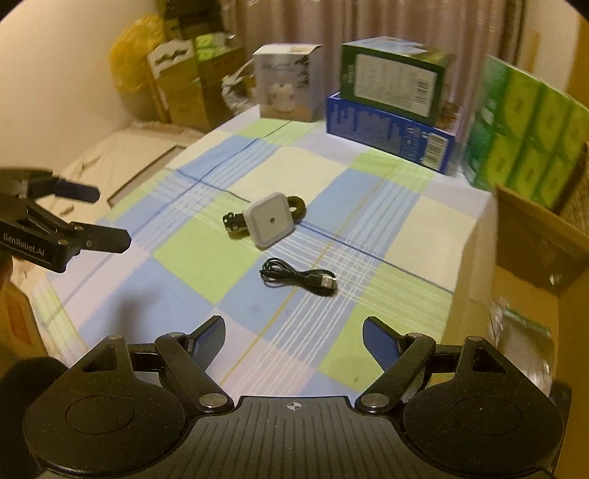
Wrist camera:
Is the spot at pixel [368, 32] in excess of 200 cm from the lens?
nope
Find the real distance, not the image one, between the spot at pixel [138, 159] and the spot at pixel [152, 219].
roughly 88.8 cm
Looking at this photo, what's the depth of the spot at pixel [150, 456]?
roughly 3.6 cm
